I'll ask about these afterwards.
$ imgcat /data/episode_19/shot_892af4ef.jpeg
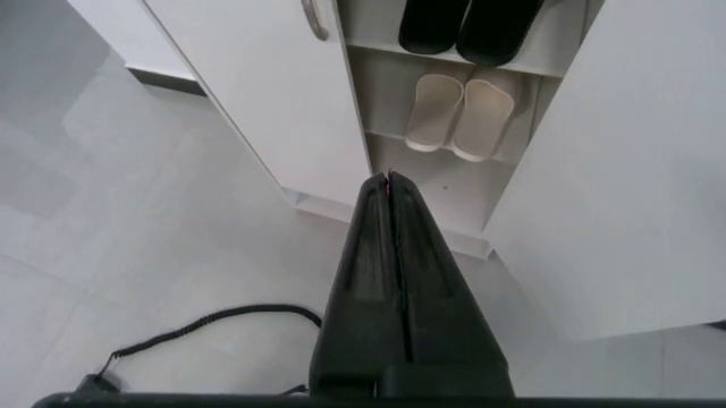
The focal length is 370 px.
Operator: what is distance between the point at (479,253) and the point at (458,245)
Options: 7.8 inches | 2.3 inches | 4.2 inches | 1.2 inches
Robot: 2.3 inches
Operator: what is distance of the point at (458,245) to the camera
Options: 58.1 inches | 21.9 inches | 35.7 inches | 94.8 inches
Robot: 35.7 inches
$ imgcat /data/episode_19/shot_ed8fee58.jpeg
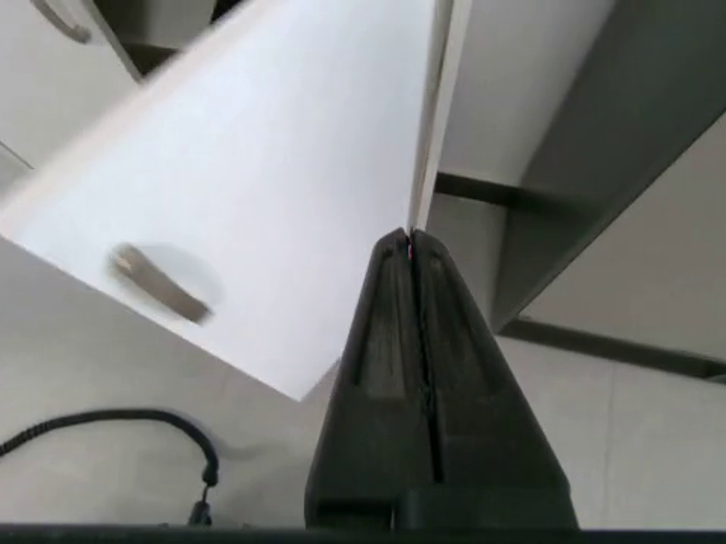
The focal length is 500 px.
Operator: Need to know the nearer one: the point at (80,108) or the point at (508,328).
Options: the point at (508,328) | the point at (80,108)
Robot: the point at (80,108)
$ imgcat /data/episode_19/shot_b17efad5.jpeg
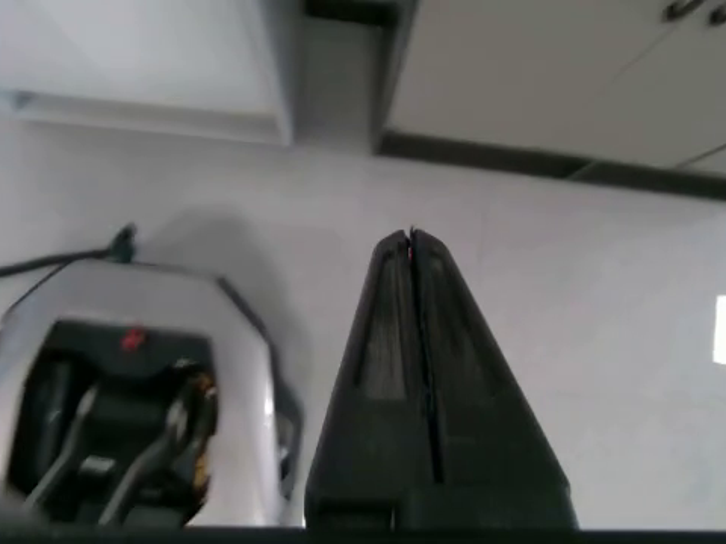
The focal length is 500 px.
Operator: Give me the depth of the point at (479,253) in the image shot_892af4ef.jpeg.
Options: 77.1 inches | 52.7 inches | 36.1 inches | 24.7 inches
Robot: 36.1 inches
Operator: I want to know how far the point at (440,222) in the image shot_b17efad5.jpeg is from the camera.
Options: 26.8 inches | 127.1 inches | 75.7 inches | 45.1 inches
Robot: 45.1 inches
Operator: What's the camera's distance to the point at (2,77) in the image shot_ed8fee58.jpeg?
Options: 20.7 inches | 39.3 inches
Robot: 20.7 inches
